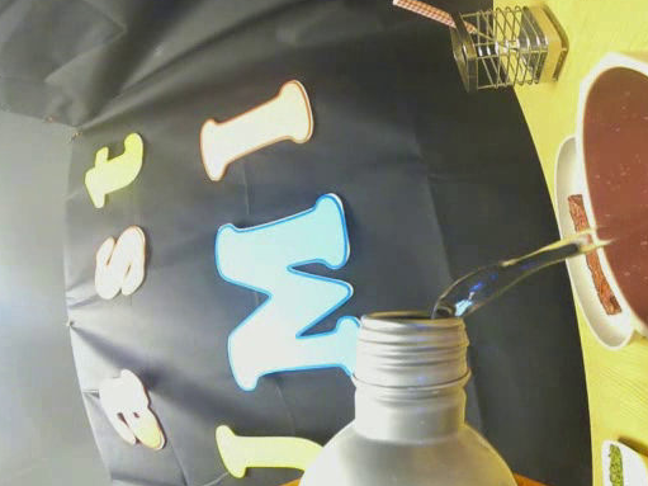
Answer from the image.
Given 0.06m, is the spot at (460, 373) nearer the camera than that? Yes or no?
No

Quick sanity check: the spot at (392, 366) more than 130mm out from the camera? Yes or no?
No

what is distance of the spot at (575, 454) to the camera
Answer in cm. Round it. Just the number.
47

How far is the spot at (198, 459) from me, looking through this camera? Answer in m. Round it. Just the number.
0.79

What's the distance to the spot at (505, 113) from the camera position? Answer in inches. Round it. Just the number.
25

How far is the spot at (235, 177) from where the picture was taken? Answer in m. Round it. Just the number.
0.86

